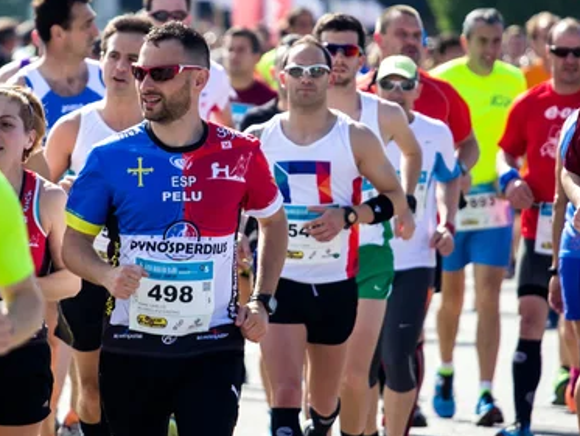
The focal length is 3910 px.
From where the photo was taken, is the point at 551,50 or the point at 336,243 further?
the point at 551,50

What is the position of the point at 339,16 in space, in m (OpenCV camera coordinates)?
(0.25, -1.01, 19.52)

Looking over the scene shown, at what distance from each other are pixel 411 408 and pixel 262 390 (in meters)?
7.12

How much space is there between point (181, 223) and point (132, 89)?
4226mm

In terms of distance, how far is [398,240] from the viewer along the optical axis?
20190mm

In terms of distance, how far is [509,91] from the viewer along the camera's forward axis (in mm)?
26025

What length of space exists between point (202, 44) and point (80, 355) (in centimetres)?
364

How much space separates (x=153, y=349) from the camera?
13208 millimetres

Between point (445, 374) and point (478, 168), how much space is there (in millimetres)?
1432

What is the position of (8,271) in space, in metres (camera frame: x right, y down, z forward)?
(-0.73, 0.14, 10.18)

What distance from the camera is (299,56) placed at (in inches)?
665

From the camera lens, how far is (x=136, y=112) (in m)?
17.5

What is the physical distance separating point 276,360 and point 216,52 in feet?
103

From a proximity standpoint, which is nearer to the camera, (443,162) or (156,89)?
(156,89)

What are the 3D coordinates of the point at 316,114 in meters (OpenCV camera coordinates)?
(0.12, -0.45, 17.08)

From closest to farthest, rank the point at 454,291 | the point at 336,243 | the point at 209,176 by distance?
the point at 209,176 < the point at 336,243 < the point at 454,291

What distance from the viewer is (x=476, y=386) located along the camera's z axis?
89.2 feet

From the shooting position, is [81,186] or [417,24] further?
[417,24]

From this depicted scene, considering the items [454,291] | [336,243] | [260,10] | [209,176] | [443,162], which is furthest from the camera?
[260,10]

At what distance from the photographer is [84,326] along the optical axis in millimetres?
16901

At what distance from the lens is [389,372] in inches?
784

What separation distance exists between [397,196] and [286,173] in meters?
0.49

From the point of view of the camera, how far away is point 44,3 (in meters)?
19.1
